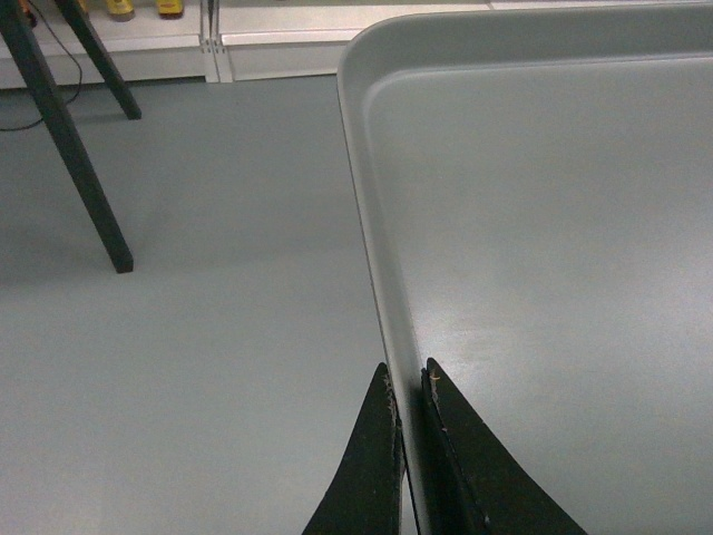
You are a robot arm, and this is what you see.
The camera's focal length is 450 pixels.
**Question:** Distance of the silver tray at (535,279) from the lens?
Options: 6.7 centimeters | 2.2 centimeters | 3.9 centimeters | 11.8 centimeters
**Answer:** 11.8 centimeters

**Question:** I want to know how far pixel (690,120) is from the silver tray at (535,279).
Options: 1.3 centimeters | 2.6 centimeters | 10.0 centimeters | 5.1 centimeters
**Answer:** 10.0 centimeters

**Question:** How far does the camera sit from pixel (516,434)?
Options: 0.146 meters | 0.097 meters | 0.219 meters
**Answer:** 0.097 meters

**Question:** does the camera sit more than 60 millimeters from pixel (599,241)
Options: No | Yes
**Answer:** Yes

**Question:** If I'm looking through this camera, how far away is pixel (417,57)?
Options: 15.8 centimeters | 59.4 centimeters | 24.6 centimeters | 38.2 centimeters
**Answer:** 15.8 centimeters

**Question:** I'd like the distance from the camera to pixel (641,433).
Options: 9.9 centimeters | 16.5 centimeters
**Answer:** 9.9 centimeters

